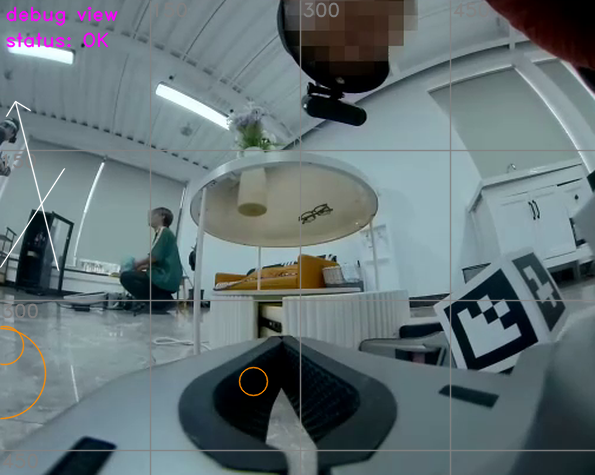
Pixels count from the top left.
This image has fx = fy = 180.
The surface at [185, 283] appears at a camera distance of 247.6 centimetres.
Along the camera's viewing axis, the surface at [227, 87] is 192.8 centimetres out.
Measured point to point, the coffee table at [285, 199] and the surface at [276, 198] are 2.5 centimetres apart.
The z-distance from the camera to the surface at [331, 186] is 44.2 centimetres.
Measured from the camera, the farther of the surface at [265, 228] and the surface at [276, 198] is the surface at [265, 228].
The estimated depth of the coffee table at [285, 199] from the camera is 51.6 centimetres.
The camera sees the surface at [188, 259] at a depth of 289.4 centimetres.
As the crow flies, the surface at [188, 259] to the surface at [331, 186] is 325.9 centimetres.
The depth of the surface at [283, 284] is 156.4 centimetres.
